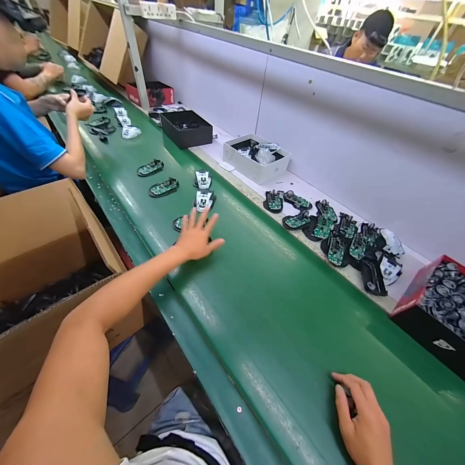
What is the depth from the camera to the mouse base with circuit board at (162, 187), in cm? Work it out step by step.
Opposite edges: (149, 195), (178, 181)
Real size parallel to the image plane ≈ 12.1 cm
Size in pixels = √((178 - 149)² + (195 - 181)²) = 32 px
Focal length ≈ 200 px
Distance = focal length × real size / size in pixels = 200 × 12.1 / 32 = 75.6 cm
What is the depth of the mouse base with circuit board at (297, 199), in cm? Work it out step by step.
Opposite edges: (283, 193), (310, 209)
Real size parallel to the image plane ≈ 12.0 cm
Size in pixels = √((310 - 283)² + (209 - 193)²) = 31 px
Distance = focal length × real size / size in pixels = 200 × 12.0 / 31 = 77.4 cm
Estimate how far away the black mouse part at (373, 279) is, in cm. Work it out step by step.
Opposite edges: (365, 256), (377, 296)
Real size parallel to the image plane ≈ 11.6 cm
Size in pixels = √((377 - 365)² + (296 - 256)²) = 42 px
Distance = focal length × real size / size in pixels = 200 × 11.6 / 42 = 55.2 cm
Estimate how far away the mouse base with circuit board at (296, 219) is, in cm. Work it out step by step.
Opposite edges: (283, 225), (310, 217)
Real size parallel to the image plane ≈ 9.9 cm
Size in pixels = √((310 - 283)² + (225 - 217)²) = 28 px
Distance = focal length × real size / size in pixels = 200 × 9.9 / 28 = 70.7 cm
